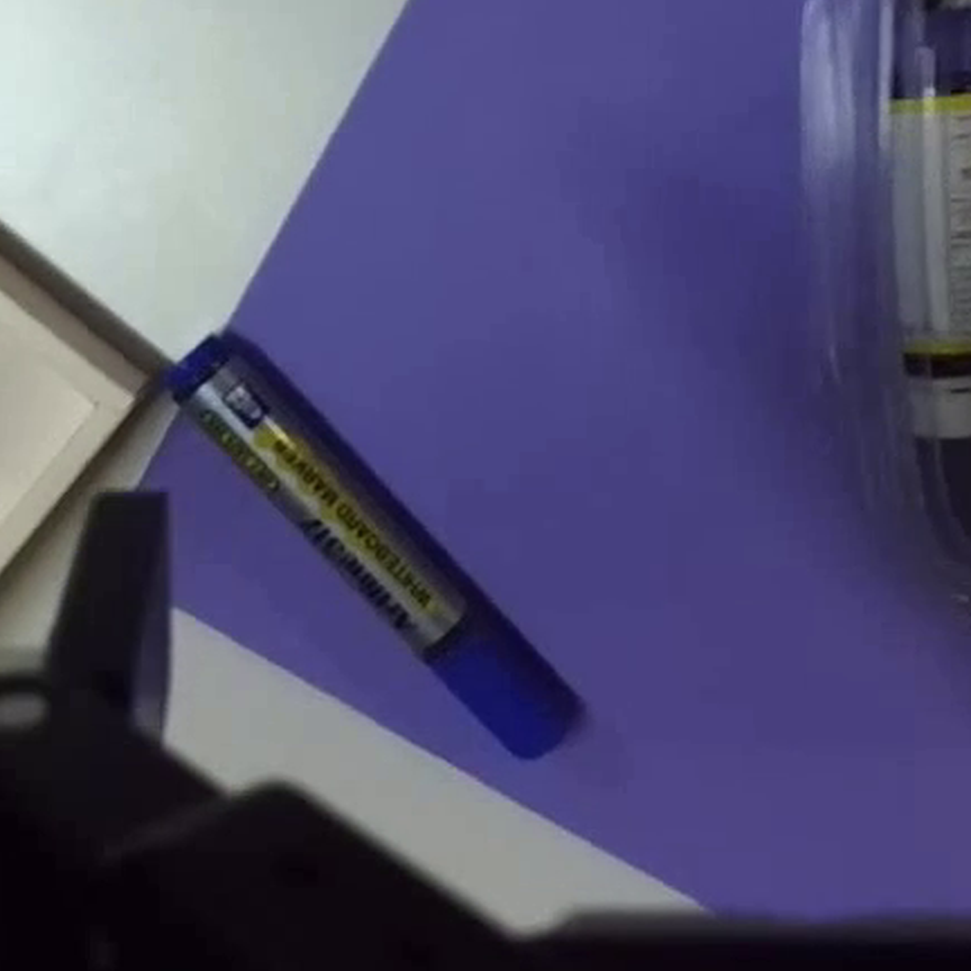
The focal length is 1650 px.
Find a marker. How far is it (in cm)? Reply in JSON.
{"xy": [228, 385], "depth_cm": 38.1}
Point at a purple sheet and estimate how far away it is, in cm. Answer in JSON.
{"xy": [529, 306], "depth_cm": 38.9}
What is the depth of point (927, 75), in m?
0.349
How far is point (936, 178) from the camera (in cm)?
35.1
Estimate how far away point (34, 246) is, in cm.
39.8
